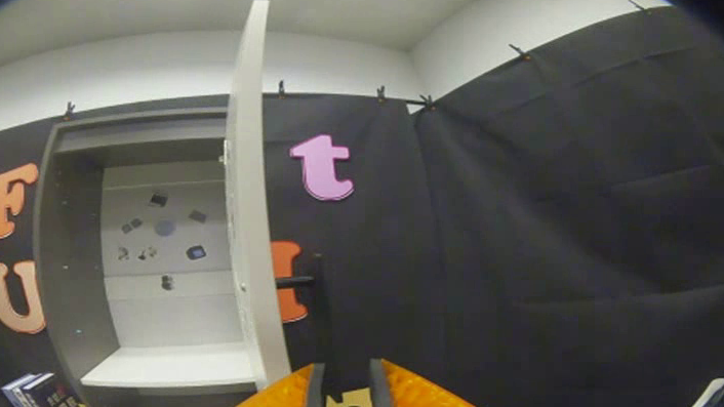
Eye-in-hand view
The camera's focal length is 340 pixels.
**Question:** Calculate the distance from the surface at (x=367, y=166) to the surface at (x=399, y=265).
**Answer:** About 0.42 m.

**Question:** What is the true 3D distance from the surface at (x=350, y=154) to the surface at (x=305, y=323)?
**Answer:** About 0.70 m.

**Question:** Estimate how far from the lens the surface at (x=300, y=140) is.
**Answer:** About 1.17 m.

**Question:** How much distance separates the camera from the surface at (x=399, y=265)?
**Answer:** About 1.16 m.

